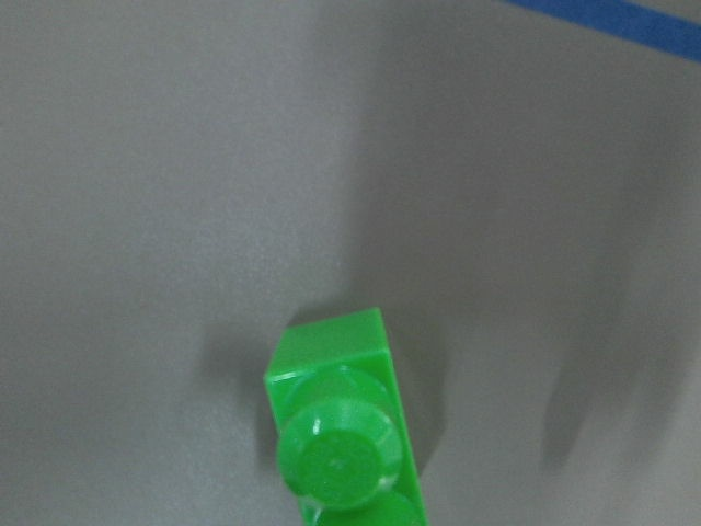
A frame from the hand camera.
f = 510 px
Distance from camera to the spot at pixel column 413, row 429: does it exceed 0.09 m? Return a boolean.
true
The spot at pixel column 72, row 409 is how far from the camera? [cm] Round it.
16 cm
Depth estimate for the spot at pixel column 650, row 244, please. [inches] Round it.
6 in
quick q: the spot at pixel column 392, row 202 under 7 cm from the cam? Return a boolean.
false
